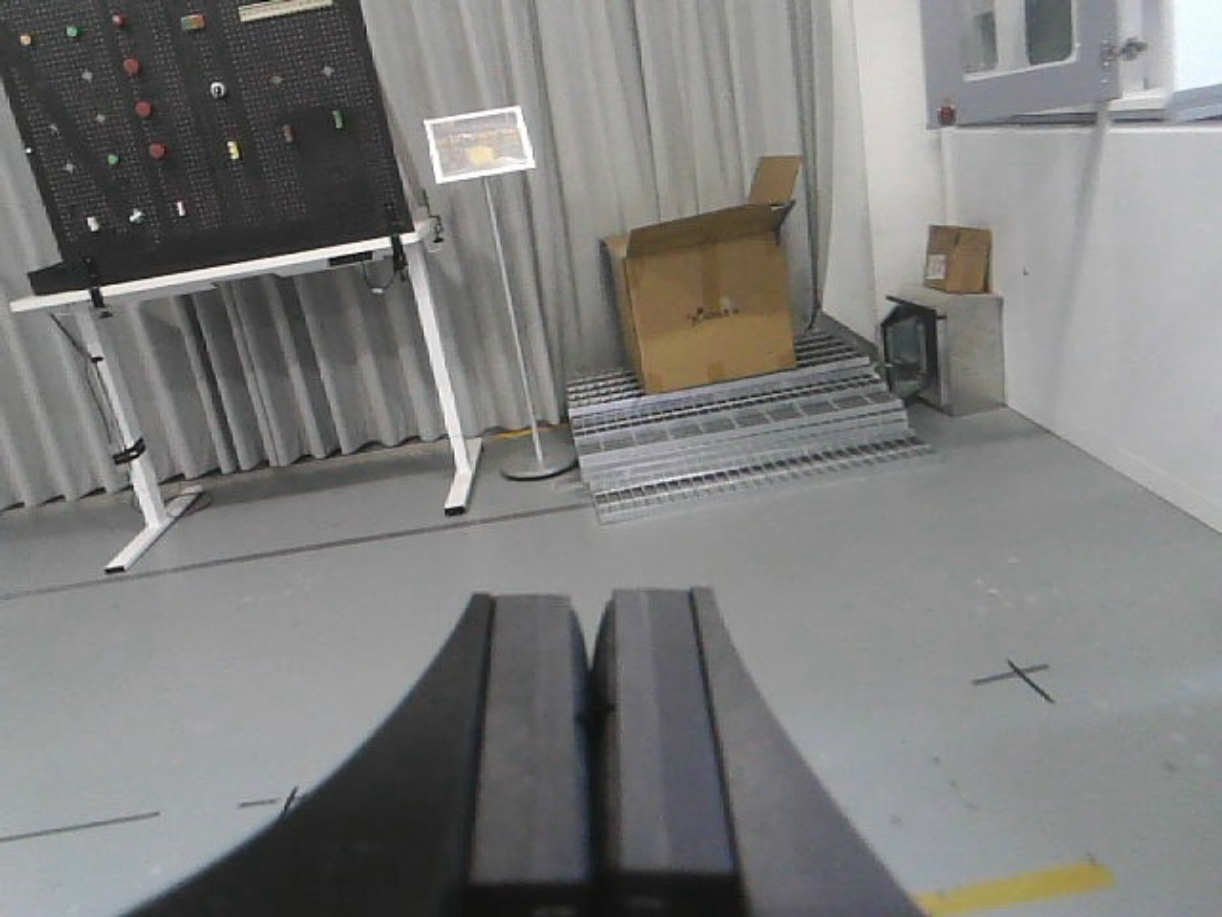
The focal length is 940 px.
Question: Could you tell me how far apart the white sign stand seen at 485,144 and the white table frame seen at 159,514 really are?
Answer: 1.599 metres.

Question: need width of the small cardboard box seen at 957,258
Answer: 0.192 metres.

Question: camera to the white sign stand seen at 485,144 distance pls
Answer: 2.766 metres.

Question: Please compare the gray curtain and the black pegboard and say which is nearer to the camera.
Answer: The black pegboard.

